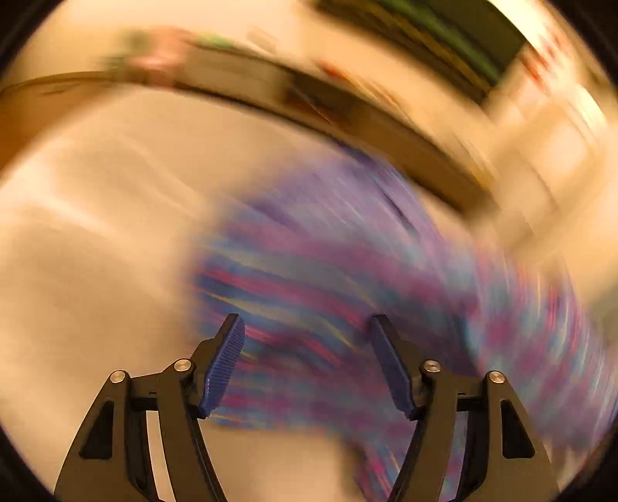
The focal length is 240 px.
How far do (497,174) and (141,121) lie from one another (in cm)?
213.0

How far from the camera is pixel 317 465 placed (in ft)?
0.439

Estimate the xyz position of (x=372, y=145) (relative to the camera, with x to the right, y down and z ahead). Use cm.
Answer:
(38.8, -64.8, 124.0)

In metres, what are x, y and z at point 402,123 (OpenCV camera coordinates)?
(0.530, -0.739, 1.096)

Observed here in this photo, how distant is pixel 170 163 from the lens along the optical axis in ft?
0.786

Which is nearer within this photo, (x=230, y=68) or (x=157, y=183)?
(x=157, y=183)

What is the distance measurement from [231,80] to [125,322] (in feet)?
4.493

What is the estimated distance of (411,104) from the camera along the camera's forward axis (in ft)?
3.954

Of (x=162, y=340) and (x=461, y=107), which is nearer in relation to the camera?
(x=162, y=340)

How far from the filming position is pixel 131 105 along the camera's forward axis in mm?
276

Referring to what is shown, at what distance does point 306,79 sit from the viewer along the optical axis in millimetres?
1000

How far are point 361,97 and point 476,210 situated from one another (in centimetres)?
113.7

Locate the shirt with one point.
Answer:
(328,277)

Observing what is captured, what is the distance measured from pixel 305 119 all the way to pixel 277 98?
203 mm

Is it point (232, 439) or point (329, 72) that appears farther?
point (329, 72)

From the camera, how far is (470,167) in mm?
1297

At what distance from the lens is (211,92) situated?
1064 mm

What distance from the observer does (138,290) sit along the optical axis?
155 millimetres
